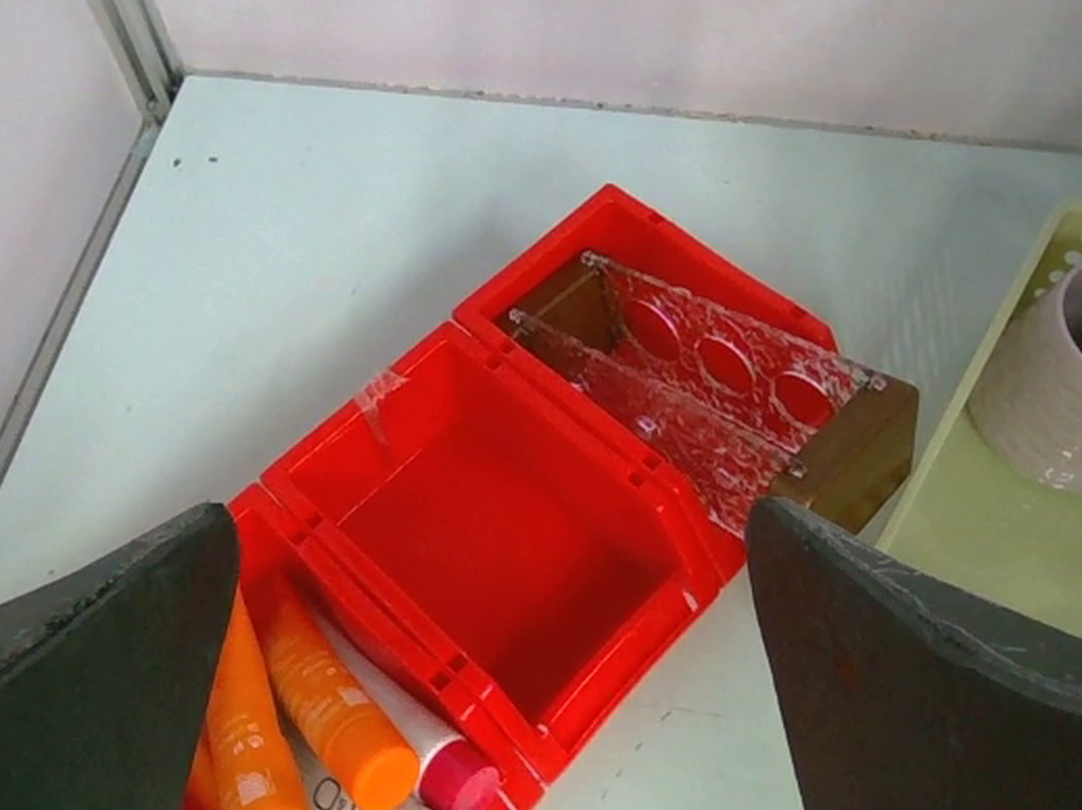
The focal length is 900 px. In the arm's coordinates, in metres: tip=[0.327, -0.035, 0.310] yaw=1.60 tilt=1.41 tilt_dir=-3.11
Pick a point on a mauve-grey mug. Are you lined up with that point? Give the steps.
Mauve-grey mug: pixel (1060, 389)
Where the gripper would land, going straight down: (513, 773)
Error right in the image ≈ 0.263 m
Error up in the image ≈ 0.165 m
Image right, in the arm's axes = (cos(yaw), sin(yaw)) = (cos(1.60), sin(1.60)) = (-0.029, 1.000)
Image up, in the arm's axes = (-sin(yaw), cos(yaw)) = (-1.000, -0.029)
Move = error right * image right + error up * image up = 0.263 * (-0.029, 1.000) + 0.165 * (-1.000, -0.029) = (-0.173, 0.258) m
Target = tip + move = (0.327, -0.035) + (-0.173, 0.258) = (0.154, 0.223) m
Length of the move = sqrt((-0.173)^2 + 0.258^2) = 0.311 m
Lined up (within 0.02 m)? 0.311 >= 0.02, so no
